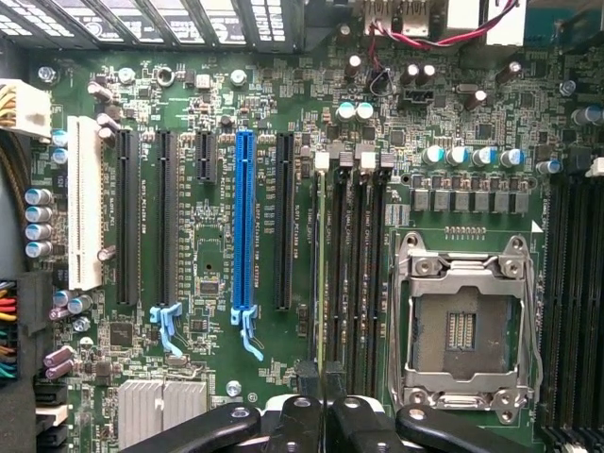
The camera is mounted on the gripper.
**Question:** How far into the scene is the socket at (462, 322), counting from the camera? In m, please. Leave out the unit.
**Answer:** 0.199

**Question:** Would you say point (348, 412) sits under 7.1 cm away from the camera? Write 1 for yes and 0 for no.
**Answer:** 0

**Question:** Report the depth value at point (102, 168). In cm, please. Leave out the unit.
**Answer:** 19.7

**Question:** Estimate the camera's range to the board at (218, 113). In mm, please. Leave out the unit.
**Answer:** 197

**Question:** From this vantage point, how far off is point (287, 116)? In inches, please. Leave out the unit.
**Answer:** 7.7

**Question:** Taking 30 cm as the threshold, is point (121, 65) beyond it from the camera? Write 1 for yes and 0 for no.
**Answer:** 0

